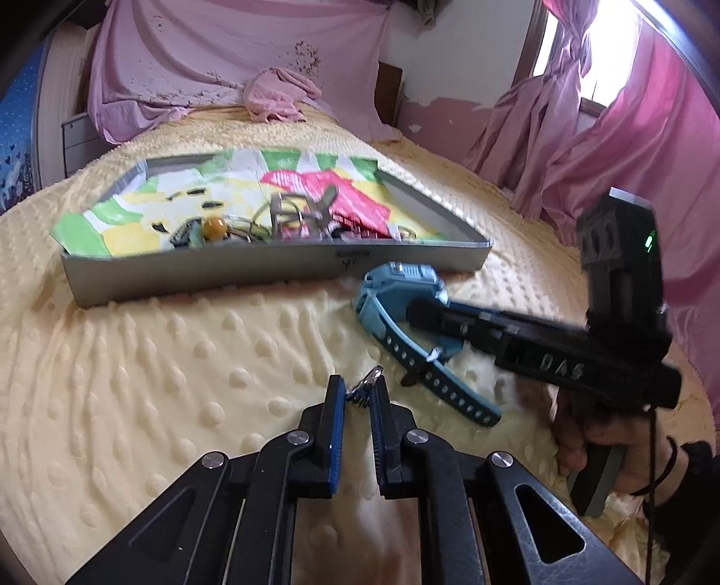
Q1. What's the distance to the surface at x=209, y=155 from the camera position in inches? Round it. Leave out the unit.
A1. 11

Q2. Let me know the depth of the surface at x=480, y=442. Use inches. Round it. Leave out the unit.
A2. 5

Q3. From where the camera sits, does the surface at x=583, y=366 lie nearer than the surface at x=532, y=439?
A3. Yes

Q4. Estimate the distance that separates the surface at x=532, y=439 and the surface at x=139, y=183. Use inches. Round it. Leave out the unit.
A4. 17

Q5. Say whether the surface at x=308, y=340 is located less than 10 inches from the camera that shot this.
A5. Yes

